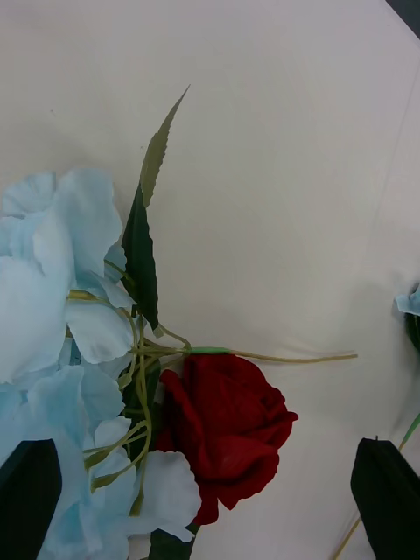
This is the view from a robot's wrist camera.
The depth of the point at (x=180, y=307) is 21.9 cm.
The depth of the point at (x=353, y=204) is 28.4 cm.
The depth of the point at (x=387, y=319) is 31.8 cm.
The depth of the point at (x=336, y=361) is 29.2 cm.
